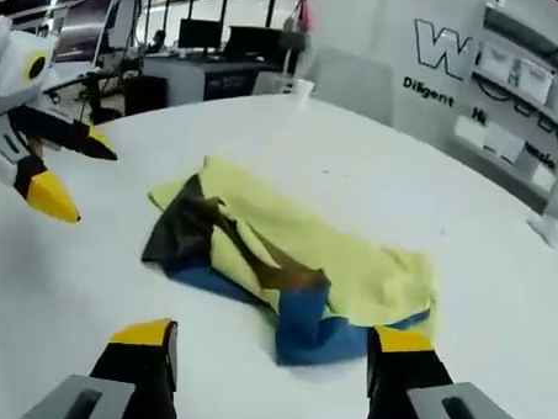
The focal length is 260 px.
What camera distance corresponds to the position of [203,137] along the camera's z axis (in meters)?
0.50

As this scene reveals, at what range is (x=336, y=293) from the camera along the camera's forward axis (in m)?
0.22

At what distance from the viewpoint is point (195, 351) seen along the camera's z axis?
0.566ft

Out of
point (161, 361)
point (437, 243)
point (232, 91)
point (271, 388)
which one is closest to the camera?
point (161, 361)

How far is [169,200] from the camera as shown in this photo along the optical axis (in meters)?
0.31

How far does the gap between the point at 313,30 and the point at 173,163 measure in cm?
249.1

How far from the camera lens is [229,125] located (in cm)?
57.6

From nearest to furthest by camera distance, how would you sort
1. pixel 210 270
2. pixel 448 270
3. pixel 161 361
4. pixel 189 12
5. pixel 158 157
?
pixel 161 361, pixel 210 270, pixel 448 270, pixel 158 157, pixel 189 12

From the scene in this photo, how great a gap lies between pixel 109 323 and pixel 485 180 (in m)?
1.01

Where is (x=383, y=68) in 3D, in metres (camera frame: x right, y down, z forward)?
(0.551, -0.728, 1.136)

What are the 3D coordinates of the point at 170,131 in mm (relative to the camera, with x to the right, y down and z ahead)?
(-230, -168, 506)

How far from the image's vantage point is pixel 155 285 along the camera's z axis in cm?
21.4

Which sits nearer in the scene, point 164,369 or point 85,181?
point 164,369

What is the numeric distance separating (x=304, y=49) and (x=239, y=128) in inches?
87.32

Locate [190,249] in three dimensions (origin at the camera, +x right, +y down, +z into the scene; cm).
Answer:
(-8.2, 3.7, 22.9)

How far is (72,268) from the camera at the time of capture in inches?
7.81

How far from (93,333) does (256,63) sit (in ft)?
8.07

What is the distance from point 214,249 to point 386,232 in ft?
0.77

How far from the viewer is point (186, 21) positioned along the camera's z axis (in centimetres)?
209.2

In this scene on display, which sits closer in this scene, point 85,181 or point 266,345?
point 266,345

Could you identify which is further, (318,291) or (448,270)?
(448,270)

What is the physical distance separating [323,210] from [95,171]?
14.11 inches

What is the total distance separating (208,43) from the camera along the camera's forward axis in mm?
2449
